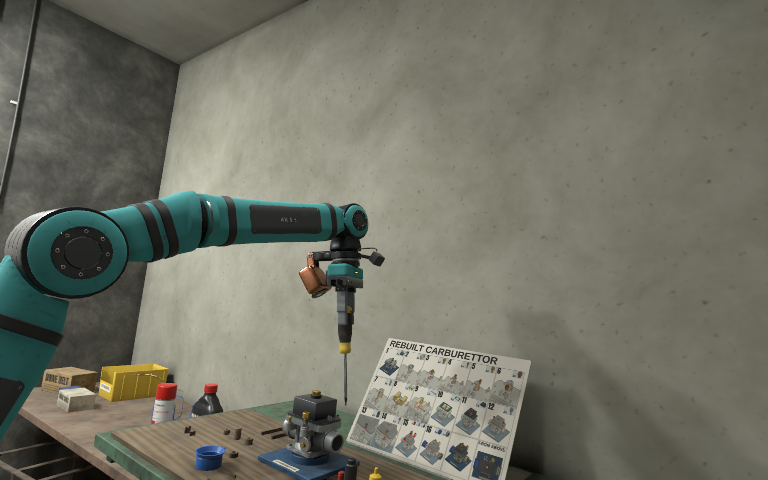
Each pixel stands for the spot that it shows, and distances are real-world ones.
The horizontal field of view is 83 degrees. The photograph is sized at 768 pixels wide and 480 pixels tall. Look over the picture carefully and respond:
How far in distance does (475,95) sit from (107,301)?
212.1 centimetres

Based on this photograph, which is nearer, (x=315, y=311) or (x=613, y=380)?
(x=613, y=380)

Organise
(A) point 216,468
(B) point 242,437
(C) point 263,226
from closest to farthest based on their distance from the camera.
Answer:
(C) point 263,226
(A) point 216,468
(B) point 242,437

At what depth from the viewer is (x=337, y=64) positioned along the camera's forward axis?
1.727 m

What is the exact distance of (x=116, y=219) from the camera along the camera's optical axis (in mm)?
612

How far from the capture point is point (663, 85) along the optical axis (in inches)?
39.81

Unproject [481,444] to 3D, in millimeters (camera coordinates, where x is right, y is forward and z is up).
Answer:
(216, 957, -452)

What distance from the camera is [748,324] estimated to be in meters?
0.852

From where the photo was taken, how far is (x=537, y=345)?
3.570ft

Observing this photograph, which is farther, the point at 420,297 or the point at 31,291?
the point at 420,297

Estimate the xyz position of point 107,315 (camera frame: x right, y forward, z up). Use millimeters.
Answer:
(-1453, 2275, -397)

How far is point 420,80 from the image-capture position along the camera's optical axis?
145.6cm

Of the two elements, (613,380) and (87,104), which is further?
(87,104)

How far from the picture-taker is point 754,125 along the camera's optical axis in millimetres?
897

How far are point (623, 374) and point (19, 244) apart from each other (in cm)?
111.2

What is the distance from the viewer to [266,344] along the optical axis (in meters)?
1.713

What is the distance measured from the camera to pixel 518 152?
120.2 cm

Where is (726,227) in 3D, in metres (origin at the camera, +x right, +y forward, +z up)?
(0.710, 0.898, 0.026)

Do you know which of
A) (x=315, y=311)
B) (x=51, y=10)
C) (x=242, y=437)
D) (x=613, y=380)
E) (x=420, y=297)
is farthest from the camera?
(x=51, y=10)

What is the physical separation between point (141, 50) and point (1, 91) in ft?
2.348

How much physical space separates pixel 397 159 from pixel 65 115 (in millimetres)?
1785

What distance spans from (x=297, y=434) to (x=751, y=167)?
1.097 m

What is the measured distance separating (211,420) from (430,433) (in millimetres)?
592
